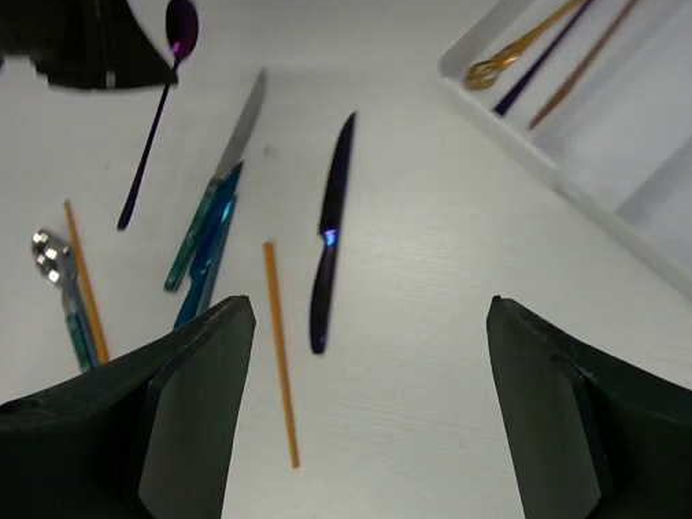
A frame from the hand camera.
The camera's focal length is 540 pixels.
Seen from the camera, which is farther off, the point at 472,400 or the point at 280,114?
A: the point at 472,400 B: the point at 280,114
Answer: B: the point at 280,114
What's the depth to the point at 436,193?
A: 17.3 inches B: 29.5 inches
Answer: A: 17.3 inches
Would the point at 261,507 be farther from the viewpoint than the point at 274,78?
A: No B: Yes
Answer: A: No
